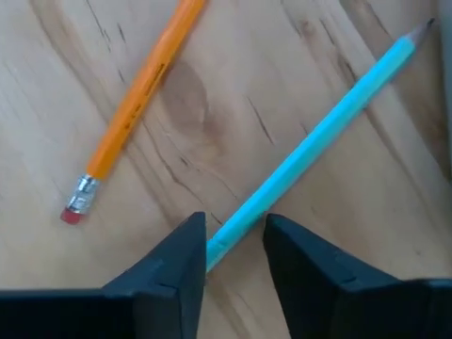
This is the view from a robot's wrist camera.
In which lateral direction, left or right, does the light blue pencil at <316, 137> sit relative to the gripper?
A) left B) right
B)
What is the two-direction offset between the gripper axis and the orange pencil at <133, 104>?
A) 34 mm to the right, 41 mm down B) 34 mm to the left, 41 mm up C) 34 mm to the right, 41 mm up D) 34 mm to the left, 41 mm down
B)
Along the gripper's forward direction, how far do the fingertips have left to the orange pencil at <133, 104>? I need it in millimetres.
5 mm
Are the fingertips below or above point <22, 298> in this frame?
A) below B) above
B)
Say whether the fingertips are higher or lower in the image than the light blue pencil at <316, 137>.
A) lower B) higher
A)
